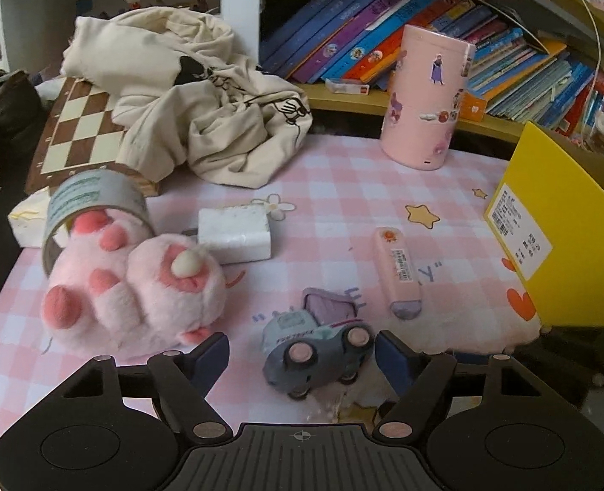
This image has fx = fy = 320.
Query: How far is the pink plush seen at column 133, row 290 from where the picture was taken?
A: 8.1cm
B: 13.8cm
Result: B: 13.8cm
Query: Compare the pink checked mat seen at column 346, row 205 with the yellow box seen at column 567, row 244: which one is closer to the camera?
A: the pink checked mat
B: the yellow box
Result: B: the yellow box
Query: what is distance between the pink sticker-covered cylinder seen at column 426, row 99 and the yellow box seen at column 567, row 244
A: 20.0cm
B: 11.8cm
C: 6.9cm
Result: A: 20.0cm
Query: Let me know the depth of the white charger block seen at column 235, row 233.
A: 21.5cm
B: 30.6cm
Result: A: 21.5cm
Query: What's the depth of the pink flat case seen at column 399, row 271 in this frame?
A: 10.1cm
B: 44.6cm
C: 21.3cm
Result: C: 21.3cm
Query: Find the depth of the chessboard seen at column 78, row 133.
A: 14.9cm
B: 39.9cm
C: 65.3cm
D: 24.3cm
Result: D: 24.3cm
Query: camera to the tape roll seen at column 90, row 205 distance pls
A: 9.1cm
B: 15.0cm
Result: B: 15.0cm
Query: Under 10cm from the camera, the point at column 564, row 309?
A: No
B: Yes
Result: A: No
